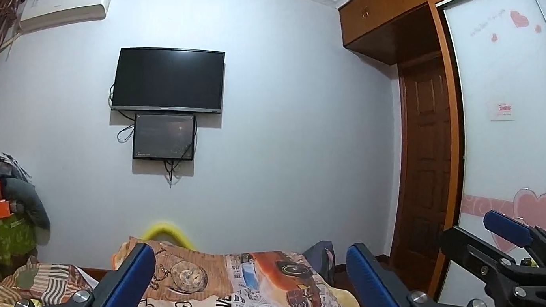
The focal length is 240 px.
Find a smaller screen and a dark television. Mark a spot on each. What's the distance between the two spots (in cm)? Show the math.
Smaller screen: at (164, 137), depth ≈ 143.1 cm
Dark television: at (168, 81), depth ≈ 141.1 cm
Offset across the image ≈ 37.1 cm
Depth offset = 143.1 − 141.1 = 2.0 cm
Straight-line distance = √(offset across the image² + depth offset²) = √(37.1² + 2.0²) = 37.2 cm
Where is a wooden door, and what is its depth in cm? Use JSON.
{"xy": [428, 169], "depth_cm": 170.2}
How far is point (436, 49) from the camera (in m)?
1.389
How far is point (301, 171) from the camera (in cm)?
180.1
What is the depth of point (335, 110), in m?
1.857
